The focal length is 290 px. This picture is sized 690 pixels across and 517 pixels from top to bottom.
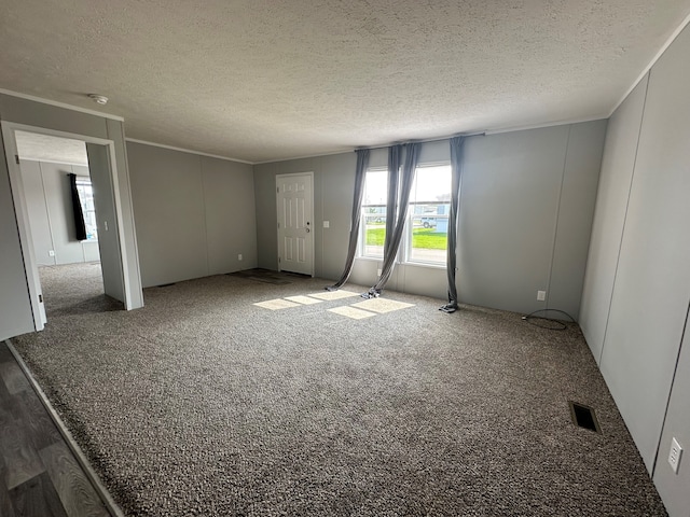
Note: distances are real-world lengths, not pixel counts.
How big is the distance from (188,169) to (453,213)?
4649mm

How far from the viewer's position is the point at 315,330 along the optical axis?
3234 mm

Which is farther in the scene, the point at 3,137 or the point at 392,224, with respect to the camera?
the point at 392,224

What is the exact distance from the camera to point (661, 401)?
1450 millimetres

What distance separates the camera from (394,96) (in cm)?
266

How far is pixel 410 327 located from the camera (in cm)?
332

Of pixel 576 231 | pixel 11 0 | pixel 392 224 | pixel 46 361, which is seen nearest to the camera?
pixel 11 0

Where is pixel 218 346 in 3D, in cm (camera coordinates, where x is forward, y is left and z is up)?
(282, 125, -87)

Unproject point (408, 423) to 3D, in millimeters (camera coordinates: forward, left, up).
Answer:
(1805, -398, -1043)

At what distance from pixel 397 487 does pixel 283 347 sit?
169 cm

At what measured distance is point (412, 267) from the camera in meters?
4.60

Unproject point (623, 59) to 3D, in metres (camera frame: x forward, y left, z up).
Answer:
(1.96, -1.91, 1.37)

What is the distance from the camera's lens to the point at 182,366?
96.1 inches

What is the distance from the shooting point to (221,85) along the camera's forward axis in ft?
8.04

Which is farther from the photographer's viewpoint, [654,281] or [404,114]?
[404,114]

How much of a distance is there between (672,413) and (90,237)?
9857 mm

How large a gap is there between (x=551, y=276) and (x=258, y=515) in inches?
150

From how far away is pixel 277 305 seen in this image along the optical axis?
4098mm

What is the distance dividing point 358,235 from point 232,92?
294 centimetres

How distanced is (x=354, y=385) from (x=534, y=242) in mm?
2914

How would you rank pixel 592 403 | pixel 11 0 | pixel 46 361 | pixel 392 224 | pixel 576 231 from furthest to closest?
pixel 392 224 → pixel 576 231 → pixel 46 361 → pixel 592 403 → pixel 11 0

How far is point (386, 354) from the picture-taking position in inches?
106

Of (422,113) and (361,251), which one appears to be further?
(361,251)
